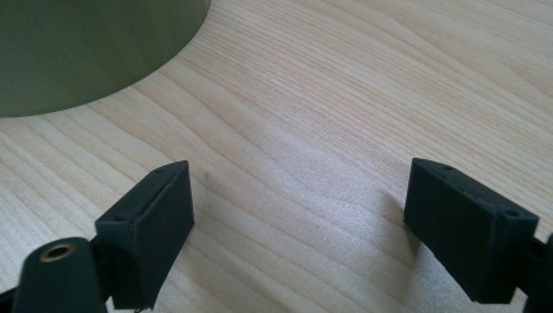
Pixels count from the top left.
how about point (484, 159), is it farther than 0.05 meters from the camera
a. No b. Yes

b.

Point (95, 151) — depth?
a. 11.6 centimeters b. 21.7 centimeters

a.

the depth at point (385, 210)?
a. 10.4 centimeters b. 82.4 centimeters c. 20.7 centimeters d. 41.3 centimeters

a.

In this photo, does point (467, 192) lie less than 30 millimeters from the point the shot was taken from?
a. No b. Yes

a.

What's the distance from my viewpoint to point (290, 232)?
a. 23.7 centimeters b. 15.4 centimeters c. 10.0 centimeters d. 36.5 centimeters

c.

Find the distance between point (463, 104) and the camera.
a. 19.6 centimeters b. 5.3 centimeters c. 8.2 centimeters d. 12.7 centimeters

d.

